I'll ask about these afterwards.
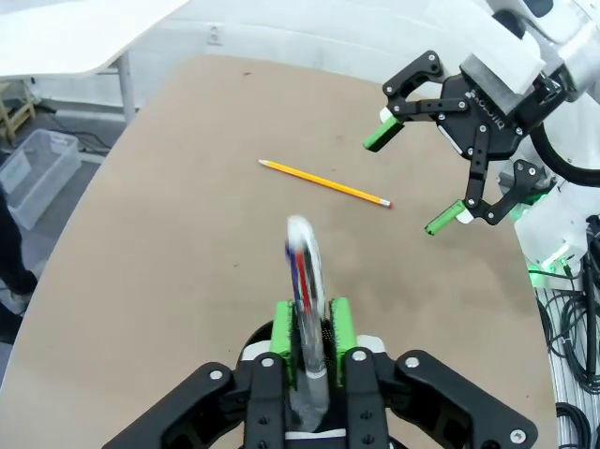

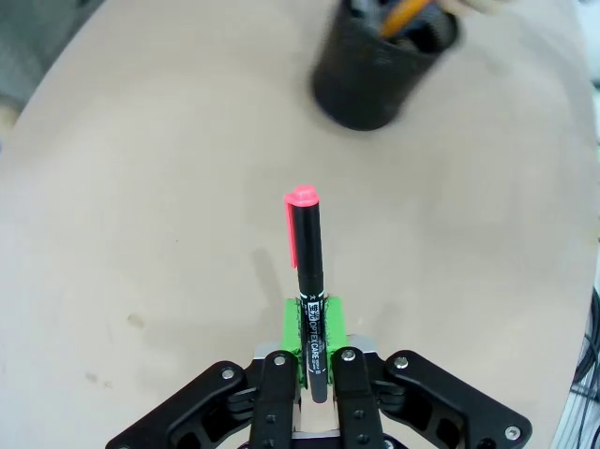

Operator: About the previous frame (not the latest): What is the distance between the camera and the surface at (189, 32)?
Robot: The surface at (189, 32) sits about 1.45 meters away.
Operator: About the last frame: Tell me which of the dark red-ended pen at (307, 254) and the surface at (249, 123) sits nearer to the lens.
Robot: The dark red-ended pen at (307, 254) is closer to the camera.
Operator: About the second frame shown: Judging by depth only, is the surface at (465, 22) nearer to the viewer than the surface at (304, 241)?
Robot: no
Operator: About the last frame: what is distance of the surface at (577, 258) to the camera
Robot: 0.27 meters.
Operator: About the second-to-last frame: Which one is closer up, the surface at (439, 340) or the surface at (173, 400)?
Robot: The surface at (173, 400) is nearer the lens.
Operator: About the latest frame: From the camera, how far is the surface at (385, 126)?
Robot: I'd estimate 0.26 meters.
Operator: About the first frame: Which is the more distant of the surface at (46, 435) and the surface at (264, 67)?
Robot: It would be the surface at (264, 67).
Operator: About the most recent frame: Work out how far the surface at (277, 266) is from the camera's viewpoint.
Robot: 0.23 meters, roughly.
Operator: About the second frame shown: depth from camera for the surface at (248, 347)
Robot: Somewhere near 0.22 meters.
